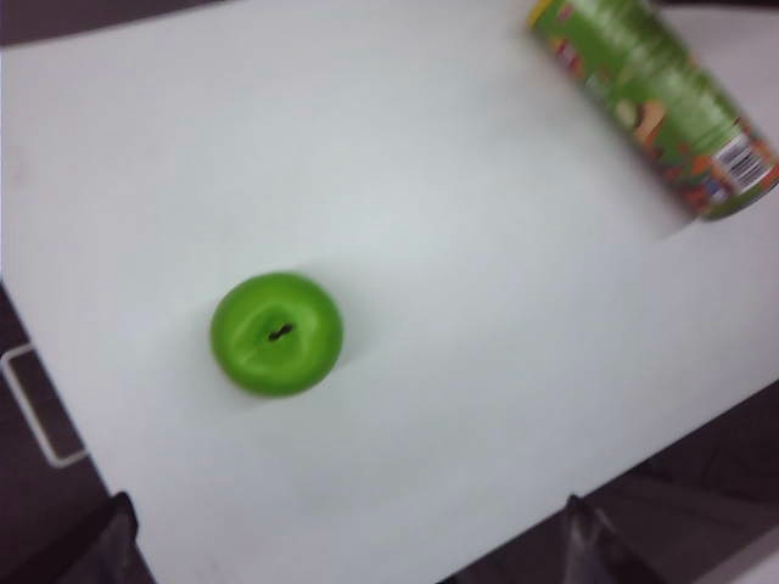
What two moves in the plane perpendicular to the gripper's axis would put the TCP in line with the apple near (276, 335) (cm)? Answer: Go 6.6 centimeters left and 10.2 centimeters down.
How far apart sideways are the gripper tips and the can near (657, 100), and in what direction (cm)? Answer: Something like 18.6 centimeters right.
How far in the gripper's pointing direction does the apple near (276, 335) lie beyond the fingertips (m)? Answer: Approx. 0.210 meters.
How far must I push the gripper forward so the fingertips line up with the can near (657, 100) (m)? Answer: Still 0.341 meters.
